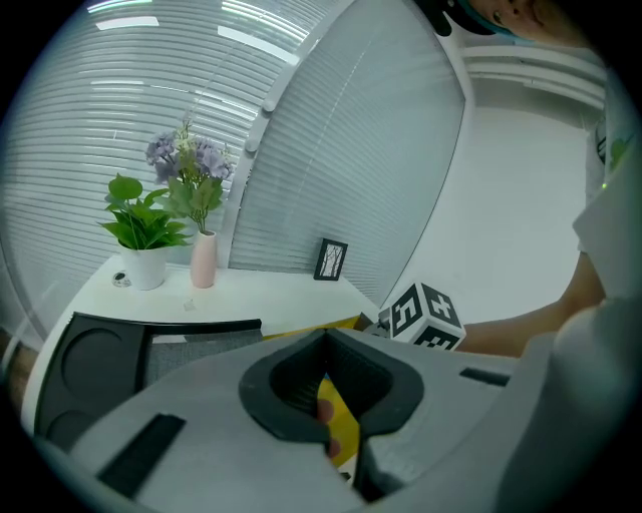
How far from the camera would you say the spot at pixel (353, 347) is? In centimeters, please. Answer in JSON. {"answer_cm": 7.4}
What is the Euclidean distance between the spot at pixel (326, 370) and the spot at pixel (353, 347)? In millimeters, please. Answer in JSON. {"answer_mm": 45}
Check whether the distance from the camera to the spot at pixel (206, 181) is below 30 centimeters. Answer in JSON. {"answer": true}
